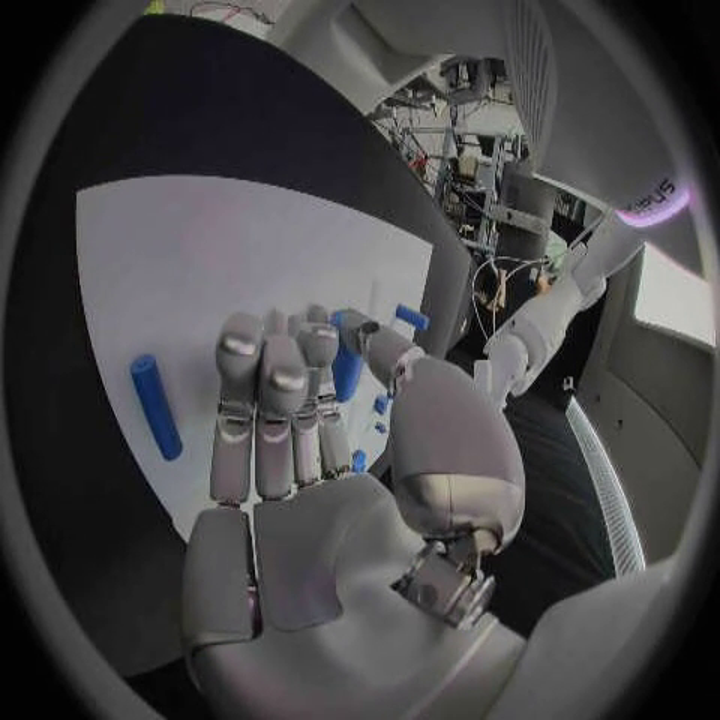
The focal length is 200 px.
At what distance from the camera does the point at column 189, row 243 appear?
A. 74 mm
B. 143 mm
A. 74 mm
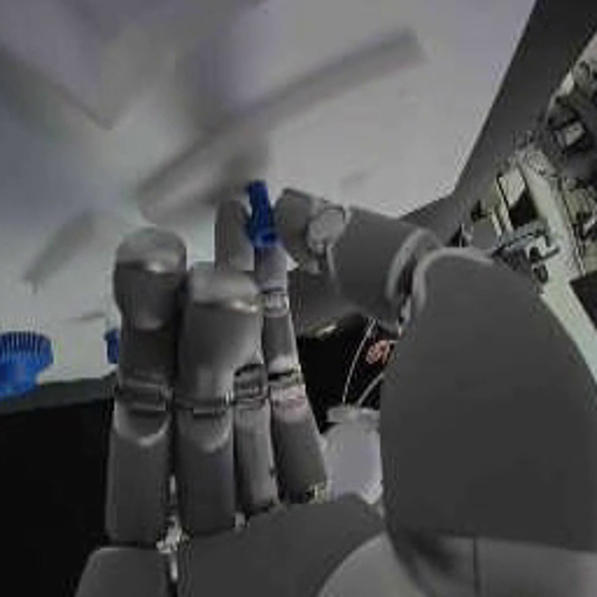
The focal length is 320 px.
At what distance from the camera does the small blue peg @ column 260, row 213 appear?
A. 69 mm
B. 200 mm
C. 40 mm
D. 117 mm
D. 117 mm
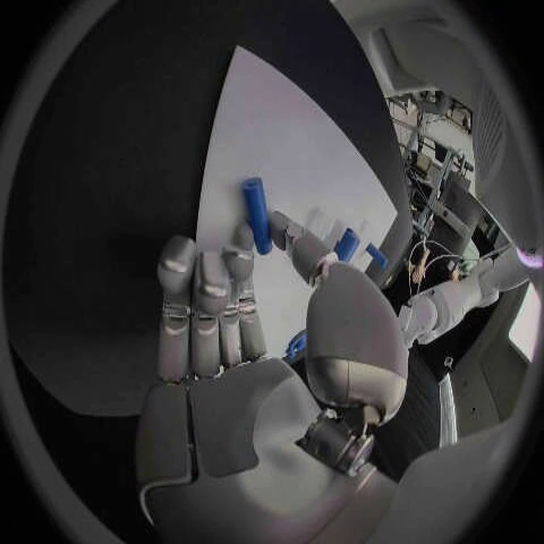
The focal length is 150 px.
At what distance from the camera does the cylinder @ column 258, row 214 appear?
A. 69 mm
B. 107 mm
B. 107 mm
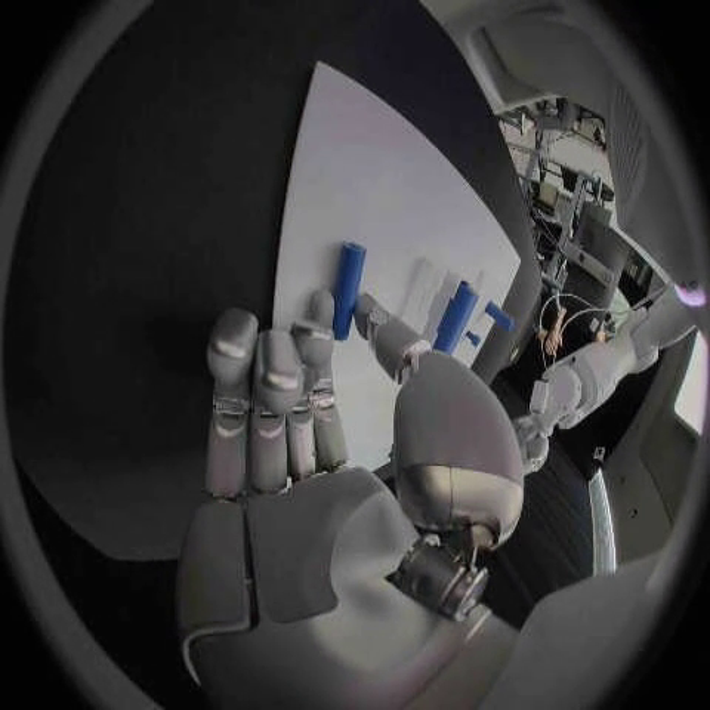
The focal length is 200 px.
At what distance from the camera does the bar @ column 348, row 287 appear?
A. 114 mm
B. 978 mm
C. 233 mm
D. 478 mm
A. 114 mm
